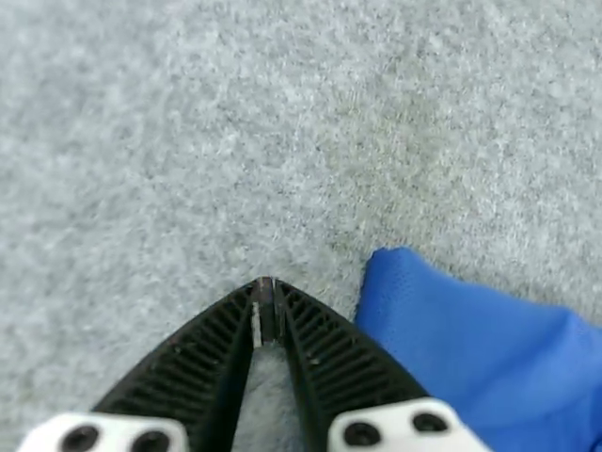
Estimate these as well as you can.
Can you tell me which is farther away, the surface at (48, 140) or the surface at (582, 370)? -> the surface at (582, 370)
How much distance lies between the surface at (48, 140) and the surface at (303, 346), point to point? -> roughly 3 in
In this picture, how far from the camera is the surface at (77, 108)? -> roughly 4 in
